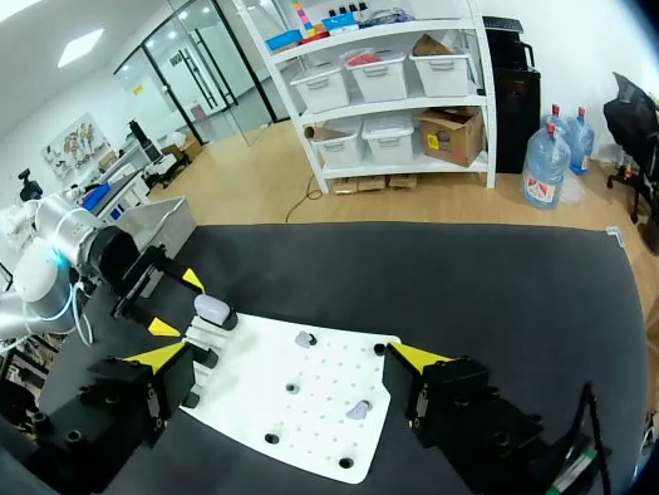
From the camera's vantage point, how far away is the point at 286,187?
6.733ft

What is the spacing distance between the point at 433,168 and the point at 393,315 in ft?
4.646

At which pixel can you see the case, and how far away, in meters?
(212, 310), 0.298 meters

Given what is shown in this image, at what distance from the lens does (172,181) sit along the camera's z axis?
320.5cm

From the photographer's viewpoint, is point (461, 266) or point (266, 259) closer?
point (461, 266)

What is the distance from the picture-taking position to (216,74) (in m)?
2.548

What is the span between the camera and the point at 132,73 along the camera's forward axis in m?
2.861

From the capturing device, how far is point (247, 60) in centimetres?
274.6

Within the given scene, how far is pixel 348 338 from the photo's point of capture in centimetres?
27.9

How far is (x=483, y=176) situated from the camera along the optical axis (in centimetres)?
149.3

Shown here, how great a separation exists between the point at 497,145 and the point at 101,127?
5.167 metres

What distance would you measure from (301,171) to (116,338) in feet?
6.472

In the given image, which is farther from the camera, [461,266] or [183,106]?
[183,106]

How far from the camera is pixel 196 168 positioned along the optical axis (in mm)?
3170

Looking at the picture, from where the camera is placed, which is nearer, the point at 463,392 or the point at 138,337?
the point at 463,392

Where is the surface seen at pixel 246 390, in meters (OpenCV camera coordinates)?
(-0.091, 0.163, 0.261)

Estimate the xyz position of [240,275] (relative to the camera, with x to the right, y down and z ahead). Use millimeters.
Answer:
(-143, 46, 410)

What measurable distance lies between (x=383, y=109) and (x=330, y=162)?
0.542 metres
